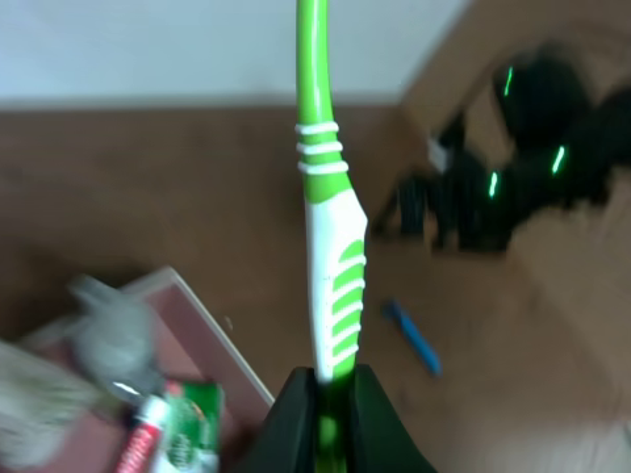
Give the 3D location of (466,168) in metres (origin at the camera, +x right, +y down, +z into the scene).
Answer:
(0.142, -0.064, 0.399)

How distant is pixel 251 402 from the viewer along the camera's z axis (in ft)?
1.321

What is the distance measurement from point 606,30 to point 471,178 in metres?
0.528

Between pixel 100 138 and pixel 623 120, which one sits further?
pixel 100 138

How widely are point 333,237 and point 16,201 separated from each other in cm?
50.4

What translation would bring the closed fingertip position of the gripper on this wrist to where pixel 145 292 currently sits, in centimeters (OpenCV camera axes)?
(-15.5, 1.7, 29.5)

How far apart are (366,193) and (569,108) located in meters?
0.432

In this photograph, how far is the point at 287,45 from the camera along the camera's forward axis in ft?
2.234

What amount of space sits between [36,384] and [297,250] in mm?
405

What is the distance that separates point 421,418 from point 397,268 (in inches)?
8.93

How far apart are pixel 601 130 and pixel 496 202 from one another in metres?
0.103

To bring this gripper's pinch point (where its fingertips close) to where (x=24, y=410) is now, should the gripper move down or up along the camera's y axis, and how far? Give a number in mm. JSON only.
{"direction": "down", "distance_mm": 66}

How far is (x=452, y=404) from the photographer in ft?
1.899

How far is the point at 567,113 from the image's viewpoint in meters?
0.329

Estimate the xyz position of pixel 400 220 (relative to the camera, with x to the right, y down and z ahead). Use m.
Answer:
(0.080, -0.016, 0.404)

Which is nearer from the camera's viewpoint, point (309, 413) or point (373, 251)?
point (309, 413)

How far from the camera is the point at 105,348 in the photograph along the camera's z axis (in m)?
0.297

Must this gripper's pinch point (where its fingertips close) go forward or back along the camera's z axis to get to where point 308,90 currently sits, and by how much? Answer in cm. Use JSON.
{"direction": "back", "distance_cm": 1.7}

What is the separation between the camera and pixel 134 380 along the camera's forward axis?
0.323m

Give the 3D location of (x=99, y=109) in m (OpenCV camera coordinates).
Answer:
(-0.296, -0.174, 0.584)

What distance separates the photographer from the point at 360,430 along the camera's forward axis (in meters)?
0.065

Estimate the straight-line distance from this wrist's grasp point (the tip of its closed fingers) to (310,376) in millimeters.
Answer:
9

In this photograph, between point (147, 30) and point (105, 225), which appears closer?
point (105, 225)

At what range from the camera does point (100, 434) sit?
1.241 ft

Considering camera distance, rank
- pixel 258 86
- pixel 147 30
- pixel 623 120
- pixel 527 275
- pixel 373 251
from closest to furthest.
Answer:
pixel 623 120
pixel 147 30
pixel 373 251
pixel 258 86
pixel 527 275

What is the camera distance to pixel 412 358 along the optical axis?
1.938 ft

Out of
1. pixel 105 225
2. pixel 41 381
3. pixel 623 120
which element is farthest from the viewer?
pixel 105 225
